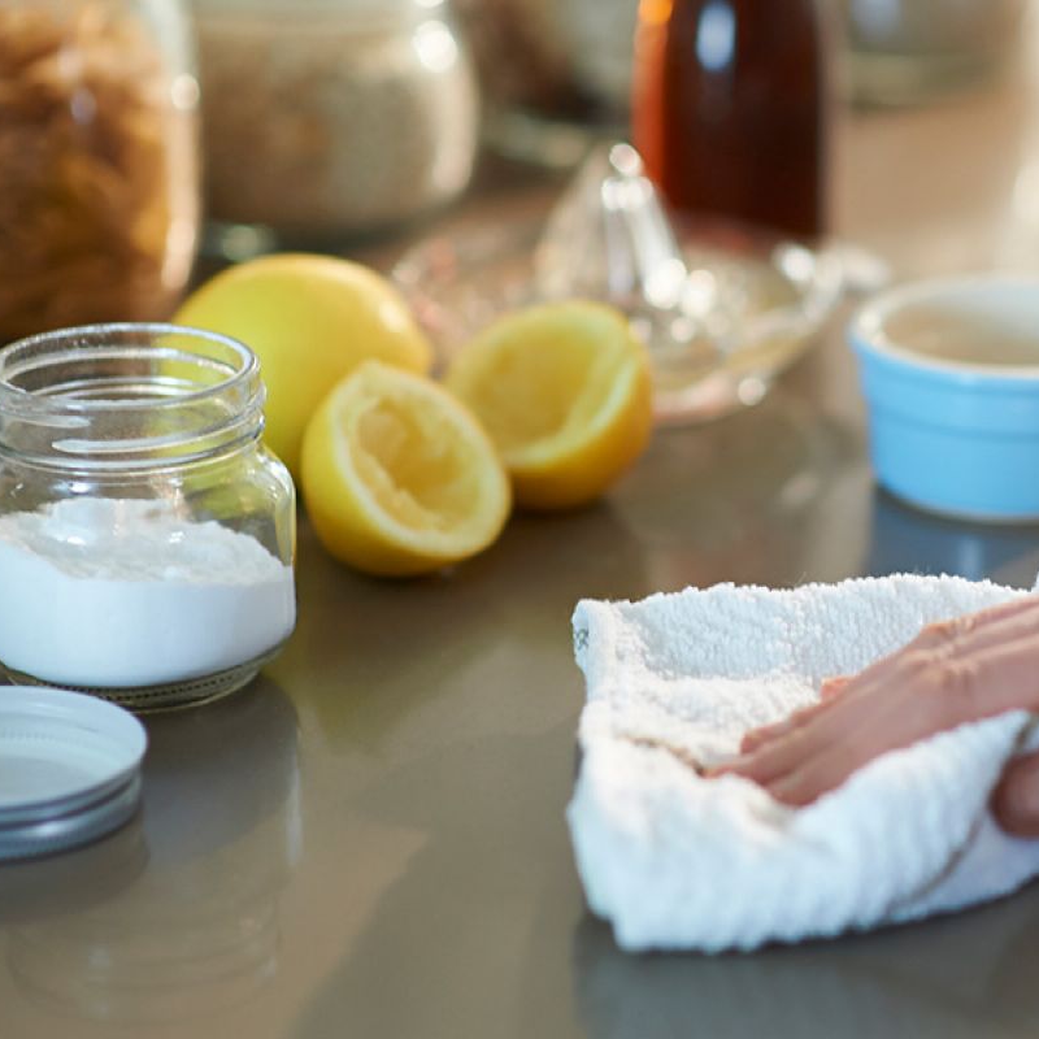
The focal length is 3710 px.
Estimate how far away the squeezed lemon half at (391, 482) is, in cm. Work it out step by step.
Opposite edges: (298, 473), (507, 473)
Real size ≈ 5.1 cm
Apparent size = 507 − 298 = 209 px
Depth = focal length × real size ÷ apparent size = 3710 × 5.1 ÷ 209 = 90.5 cm
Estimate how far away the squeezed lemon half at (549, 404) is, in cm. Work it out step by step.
Opposite edges: (501, 318), (604, 493)
Real size ≈ 5.3 cm
Apparent size = √((604 − 501)² + (493 − 318)²) = 203 px
Depth = focal length × real size ÷ apparent size = 3710 × 5.3 ÷ 203 = 96.9 cm
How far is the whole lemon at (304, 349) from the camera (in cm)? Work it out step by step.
Opposite edges: (177, 310), (298, 469)
Real size ≈ 5.1 cm
Apparent size = √((298 − 177)² + (469 − 310)²) = 200 px
Depth = focal length × real size ÷ apparent size = 3710 × 5.1 ÷ 200 = 94.6 cm
